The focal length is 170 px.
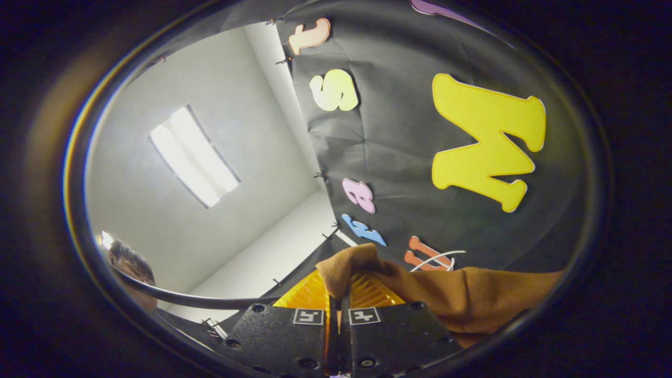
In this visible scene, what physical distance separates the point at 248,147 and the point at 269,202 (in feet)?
2.879

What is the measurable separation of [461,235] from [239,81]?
2452 millimetres

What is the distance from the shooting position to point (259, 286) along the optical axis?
58.74 inches

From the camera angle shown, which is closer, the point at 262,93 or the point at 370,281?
the point at 370,281

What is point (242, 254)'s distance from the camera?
1956 millimetres

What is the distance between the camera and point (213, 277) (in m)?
1.640

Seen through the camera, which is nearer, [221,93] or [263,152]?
[221,93]

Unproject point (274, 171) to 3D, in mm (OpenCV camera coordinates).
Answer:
(-844, -325, 2095)

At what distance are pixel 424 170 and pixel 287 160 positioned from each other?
2015 millimetres

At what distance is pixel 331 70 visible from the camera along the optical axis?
1.545 feet

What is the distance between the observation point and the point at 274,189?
2.161 meters

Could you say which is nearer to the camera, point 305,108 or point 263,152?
point 305,108

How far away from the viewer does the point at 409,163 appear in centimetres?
51.3

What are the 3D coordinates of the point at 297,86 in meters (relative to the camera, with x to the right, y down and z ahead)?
(-0.207, -0.622, 0.685)

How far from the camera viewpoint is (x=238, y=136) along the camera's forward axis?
159.4 centimetres

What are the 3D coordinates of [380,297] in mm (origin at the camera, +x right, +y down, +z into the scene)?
(25, 70, 78)

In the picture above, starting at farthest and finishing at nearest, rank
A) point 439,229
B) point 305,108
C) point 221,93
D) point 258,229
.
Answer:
1. point 258,229
2. point 221,93
3. point 305,108
4. point 439,229

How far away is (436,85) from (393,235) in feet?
2.664

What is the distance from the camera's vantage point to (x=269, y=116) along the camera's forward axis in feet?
5.850

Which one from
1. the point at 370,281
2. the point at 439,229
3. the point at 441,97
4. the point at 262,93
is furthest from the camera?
the point at 262,93

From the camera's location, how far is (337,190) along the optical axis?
1.061 meters

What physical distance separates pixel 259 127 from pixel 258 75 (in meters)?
0.835

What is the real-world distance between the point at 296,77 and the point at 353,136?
0.479 m
